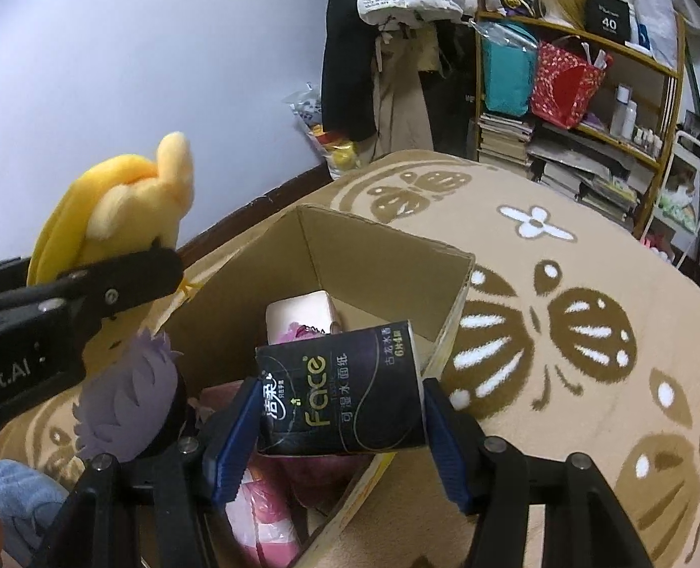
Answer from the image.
depth at the point at (198,132): 35 inches.
depth at the point at (313,84): 42 inches.
depth at the point at (376,164): 22 inches.
depth at the point at (282,427): 4 inches.
depth at the point at (512,408): 9 inches.
depth at the point at (532,412): 8 inches.
Euclidean the point at (313,84)–the point at (219,68): 16 inches.
the point at (219,68) depth value: 32 inches.
